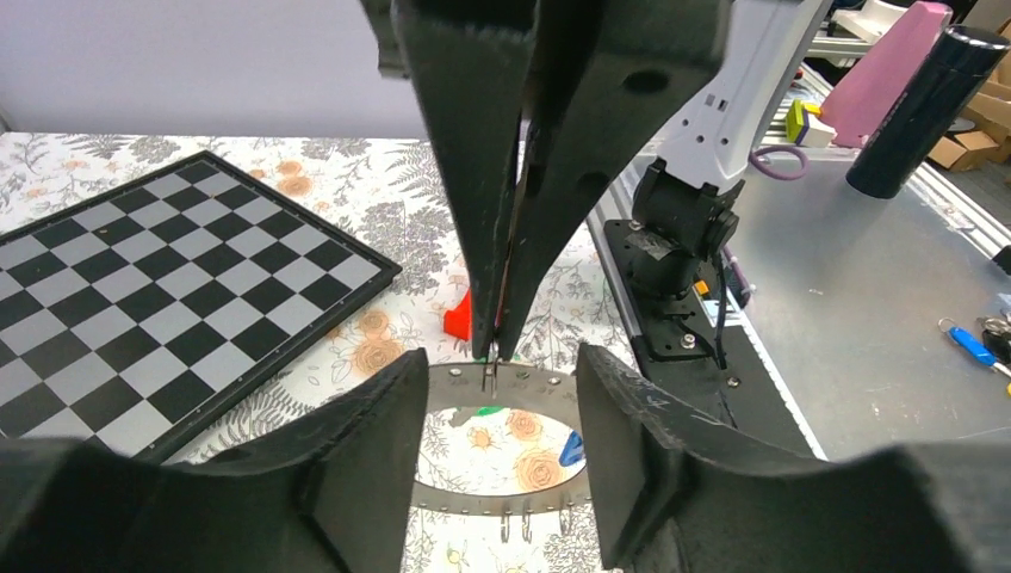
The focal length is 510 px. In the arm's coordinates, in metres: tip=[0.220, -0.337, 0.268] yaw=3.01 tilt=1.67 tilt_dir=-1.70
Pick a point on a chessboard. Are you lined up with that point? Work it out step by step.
Chessboard: pixel (180, 281)
Spot straight below the gripper: (500, 356)
Offset right in the image ~ -0.281 m
Offset up in the image ~ 0.246 m
Image right, in the arm's axes = (cos(yaw), sin(yaw)) = (cos(3.01), sin(3.01)) = (-0.991, 0.131)
Image up, in the arm's axes = (-sin(yaw), cos(yaw)) = (-0.131, -0.991)
Move = offset right * image right + offset up * image up = -0.281 * (-0.991, 0.131) + 0.246 * (-0.131, -0.991) = (0.246, -0.281) m
New position = tip + move = (0.220, -0.337) + (0.246, -0.281) = (0.466, -0.618) m
Distance to move = sqrt(0.246**2 + (-0.281)**2) = 0.373 m
Lined up (within 0.02 m)? 0.373 >= 0.02, so no
